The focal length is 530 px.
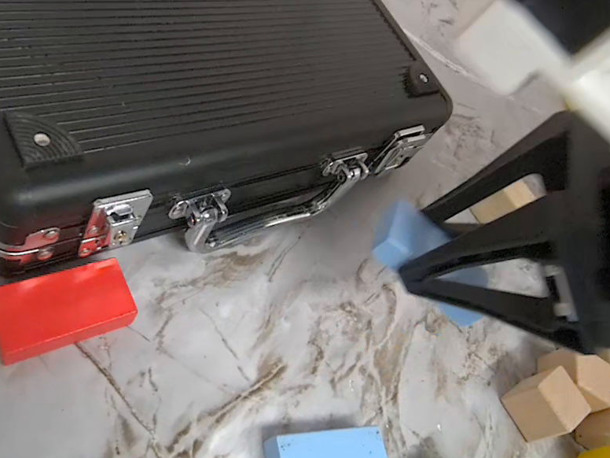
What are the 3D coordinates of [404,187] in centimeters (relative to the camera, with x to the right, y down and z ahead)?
(6.8, -2.7, 40.8)

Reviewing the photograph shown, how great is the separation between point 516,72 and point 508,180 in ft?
0.250

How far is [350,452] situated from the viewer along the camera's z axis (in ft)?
0.850

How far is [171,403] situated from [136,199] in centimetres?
9.1

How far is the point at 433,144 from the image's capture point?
456 millimetres

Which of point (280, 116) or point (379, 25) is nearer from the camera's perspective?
point (280, 116)

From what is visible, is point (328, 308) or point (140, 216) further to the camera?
point (328, 308)

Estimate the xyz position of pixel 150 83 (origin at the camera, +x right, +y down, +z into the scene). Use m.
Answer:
(-0.075, -0.064, 0.245)

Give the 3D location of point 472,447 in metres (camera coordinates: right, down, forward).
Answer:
(0.093, 0.119, 0.319)

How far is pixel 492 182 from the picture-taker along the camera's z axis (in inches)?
10.09

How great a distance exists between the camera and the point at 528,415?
0.337 m

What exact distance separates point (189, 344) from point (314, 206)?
118 mm

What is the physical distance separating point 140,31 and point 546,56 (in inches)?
7.06

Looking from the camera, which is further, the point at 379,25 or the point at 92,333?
the point at 379,25

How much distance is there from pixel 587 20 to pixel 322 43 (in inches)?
7.23

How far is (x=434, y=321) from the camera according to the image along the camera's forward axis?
0.354 m

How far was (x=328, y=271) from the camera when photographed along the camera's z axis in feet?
1.081

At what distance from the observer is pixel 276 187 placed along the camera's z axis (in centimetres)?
29.5

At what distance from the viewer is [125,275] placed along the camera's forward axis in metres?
0.259

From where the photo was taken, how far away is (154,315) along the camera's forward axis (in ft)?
0.840

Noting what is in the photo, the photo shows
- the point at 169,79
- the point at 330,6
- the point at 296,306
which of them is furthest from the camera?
the point at 330,6

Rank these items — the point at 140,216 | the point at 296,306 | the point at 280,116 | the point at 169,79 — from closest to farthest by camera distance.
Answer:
1. the point at 140,216
2. the point at 169,79
3. the point at 280,116
4. the point at 296,306

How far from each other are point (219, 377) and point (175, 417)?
0.100 ft
